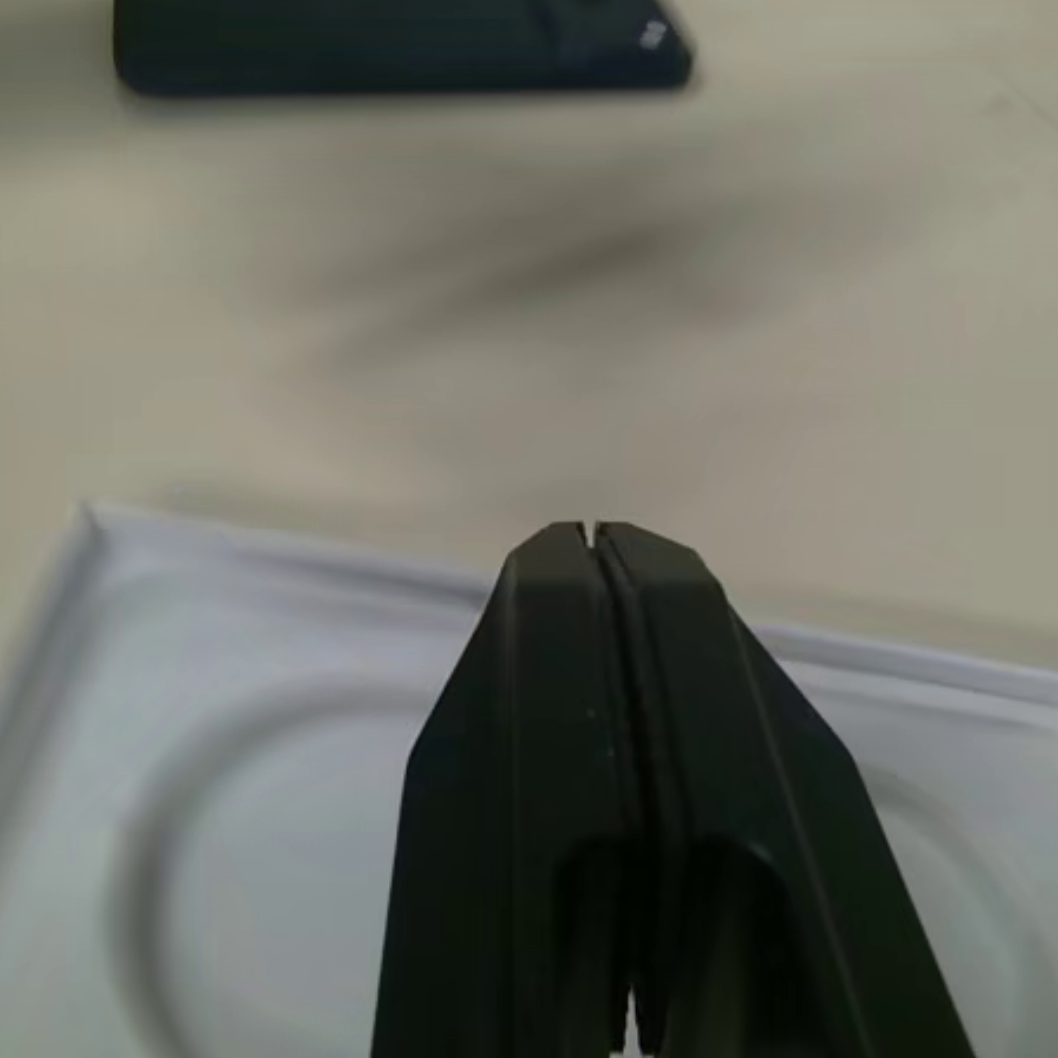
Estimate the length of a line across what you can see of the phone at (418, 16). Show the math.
True size ≈ 15.3 cm
Edges: (113, 21), (666, 13)
Apparent size = √((666 − 113)² + (21 − 13)²) = 553 px
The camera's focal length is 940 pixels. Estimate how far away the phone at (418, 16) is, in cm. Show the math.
Distance from the camera = focal length × true size / apparent size = 940 × 15.3 / 553 = 26.0 cm
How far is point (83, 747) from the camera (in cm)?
13.8
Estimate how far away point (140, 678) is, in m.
0.144
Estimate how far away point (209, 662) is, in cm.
14.7
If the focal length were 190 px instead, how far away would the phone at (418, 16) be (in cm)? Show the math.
Distance from the camera = focal length × true size / apparent size = 190 × 15.3 / 553 = 5.3 cm
